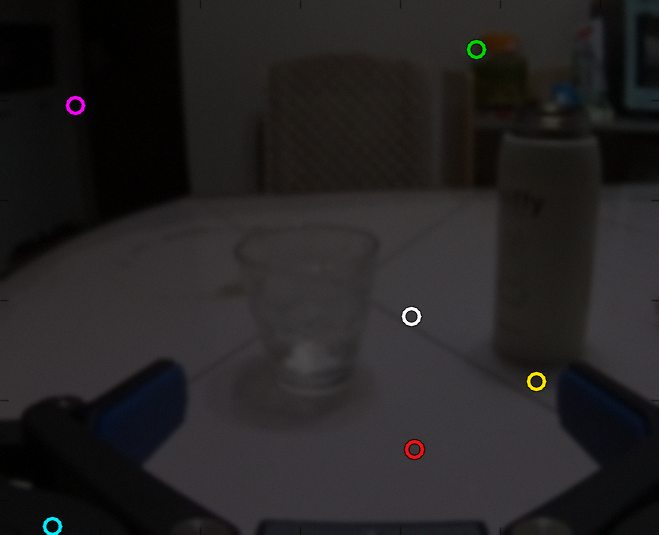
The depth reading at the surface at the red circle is two hundred ninety-six millimetres.
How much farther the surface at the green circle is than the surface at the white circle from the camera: nine hundred twenty-three millimetres.
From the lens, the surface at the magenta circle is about two thousand nine hundred nineteen millimetres away.
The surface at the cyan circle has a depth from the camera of sixty-two millimetres.
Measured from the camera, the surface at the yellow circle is three hundred forty-seven millimetres away.
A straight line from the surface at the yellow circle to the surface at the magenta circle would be three thousand one hundred forty-two millimetres long.
